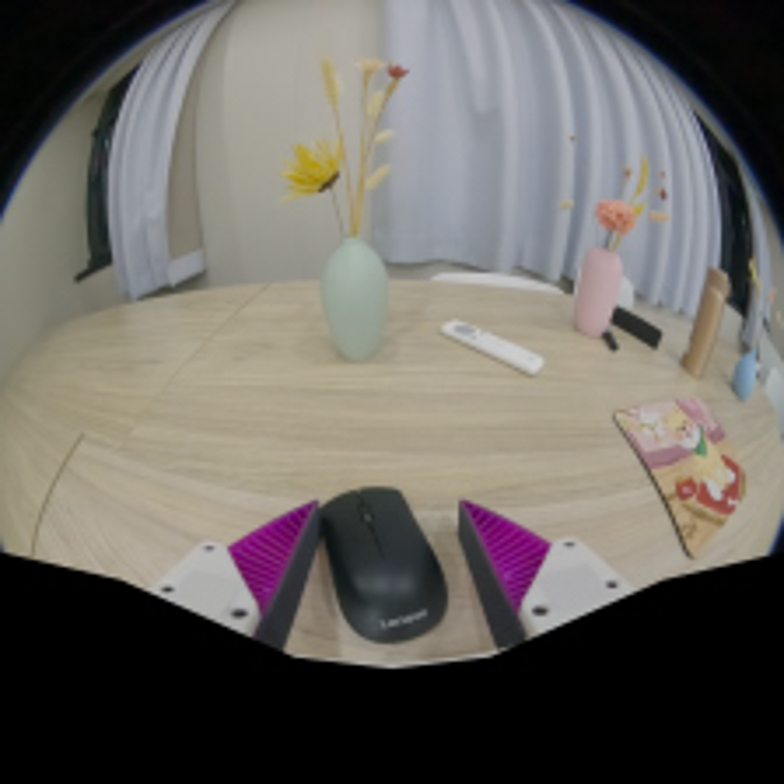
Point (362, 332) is 1.6 inches above the table.
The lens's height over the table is 7.4 inches.
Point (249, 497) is 0.0 inches above the table.
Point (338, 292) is 3.5 inches above the table.
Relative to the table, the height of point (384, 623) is 1.9 inches.
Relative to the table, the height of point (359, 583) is 2.1 inches.
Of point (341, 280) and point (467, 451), point (341, 280) is higher.
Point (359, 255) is 4.8 inches above the table.
